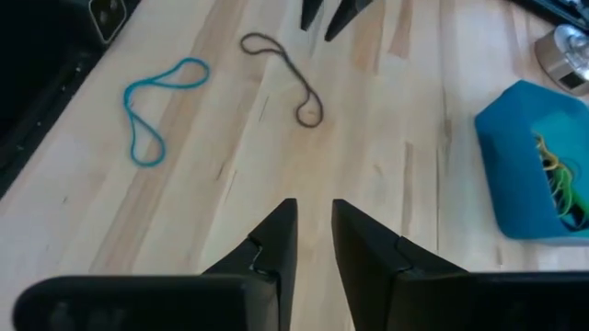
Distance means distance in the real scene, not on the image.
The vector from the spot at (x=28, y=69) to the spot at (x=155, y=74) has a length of 9.4cm.
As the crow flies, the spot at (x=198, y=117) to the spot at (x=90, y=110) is 8.5cm.
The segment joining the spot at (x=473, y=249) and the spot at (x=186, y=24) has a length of 38.6cm.
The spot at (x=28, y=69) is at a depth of 24.1cm.
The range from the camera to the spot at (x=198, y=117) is 27.4cm.
